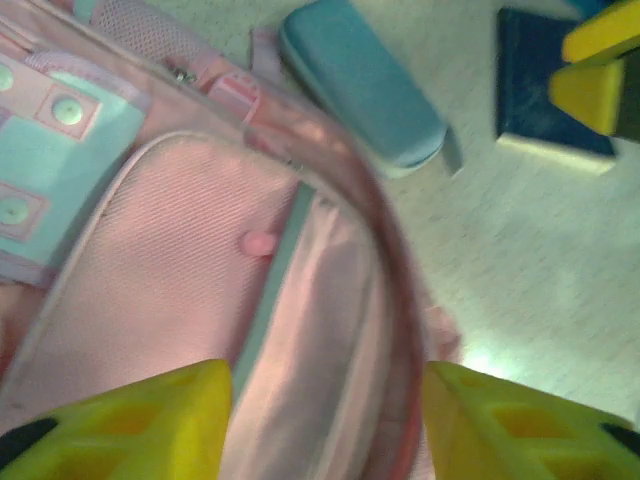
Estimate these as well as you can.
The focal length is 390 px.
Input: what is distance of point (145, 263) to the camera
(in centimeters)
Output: Roughly 20 cm.
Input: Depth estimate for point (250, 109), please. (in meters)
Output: Roughly 0.24 m.
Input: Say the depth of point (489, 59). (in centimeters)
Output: Roughly 43 cm.
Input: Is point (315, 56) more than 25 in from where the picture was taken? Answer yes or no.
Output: No.
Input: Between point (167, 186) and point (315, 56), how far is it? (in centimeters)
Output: Roughly 19 cm.
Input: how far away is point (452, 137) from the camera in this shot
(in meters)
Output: Roughly 0.36 m.
